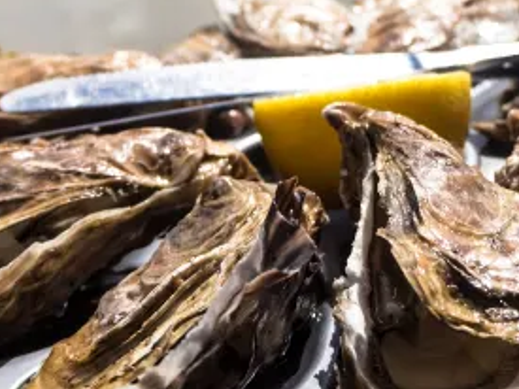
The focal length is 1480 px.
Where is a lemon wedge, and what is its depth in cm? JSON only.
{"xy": [319, 140], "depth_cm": 37.8}
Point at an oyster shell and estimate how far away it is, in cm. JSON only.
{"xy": [10, 231], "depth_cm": 36.0}
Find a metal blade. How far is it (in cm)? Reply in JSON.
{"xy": [301, 72], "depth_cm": 40.2}
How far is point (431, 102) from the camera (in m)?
0.380
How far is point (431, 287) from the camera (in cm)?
31.3
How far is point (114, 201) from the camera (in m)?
0.369
